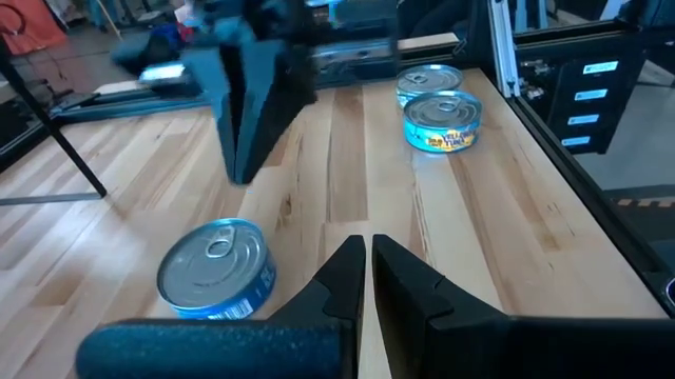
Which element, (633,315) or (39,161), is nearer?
(633,315)

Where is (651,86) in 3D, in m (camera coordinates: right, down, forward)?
(1.716, -0.582, 1.862)

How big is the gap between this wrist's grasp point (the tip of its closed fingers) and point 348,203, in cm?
22.3

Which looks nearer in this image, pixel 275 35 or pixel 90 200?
pixel 275 35

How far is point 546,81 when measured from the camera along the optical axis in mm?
527

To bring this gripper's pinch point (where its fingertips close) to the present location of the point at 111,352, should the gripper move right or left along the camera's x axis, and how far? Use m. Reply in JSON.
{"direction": "left", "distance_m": 0.034}

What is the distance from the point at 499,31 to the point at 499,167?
0.759ft

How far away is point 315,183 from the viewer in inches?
14.41

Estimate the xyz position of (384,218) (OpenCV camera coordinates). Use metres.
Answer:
(0.040, 0.024, 0.310)

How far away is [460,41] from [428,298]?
0.562 meters

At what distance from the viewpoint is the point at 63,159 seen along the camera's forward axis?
50.4 centimetres

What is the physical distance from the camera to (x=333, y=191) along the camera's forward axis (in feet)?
1.154

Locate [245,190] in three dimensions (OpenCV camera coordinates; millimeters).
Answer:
(-104, -3, 375)

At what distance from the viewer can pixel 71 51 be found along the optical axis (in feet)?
15.010

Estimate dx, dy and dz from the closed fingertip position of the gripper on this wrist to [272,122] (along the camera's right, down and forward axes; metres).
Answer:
(-0.050, -0.061, 0.095)

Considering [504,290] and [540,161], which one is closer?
[504,290]

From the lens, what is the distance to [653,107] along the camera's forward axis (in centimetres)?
171.5

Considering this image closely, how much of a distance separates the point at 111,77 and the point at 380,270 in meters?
4.271

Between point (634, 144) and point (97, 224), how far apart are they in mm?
1988

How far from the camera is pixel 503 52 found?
0.453m

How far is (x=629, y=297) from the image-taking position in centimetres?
22.0

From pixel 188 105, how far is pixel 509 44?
0.501 m

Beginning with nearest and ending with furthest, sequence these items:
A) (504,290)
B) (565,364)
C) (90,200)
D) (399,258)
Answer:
1. (565,364)
2. (399,258)
3. (504,290)
4. (90,200)

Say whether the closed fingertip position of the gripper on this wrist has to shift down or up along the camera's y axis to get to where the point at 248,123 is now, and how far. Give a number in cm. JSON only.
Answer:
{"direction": "up", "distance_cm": 5.8}

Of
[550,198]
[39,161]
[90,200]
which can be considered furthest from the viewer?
[39,161]

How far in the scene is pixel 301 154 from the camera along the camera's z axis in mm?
415

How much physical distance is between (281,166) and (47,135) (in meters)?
0.475
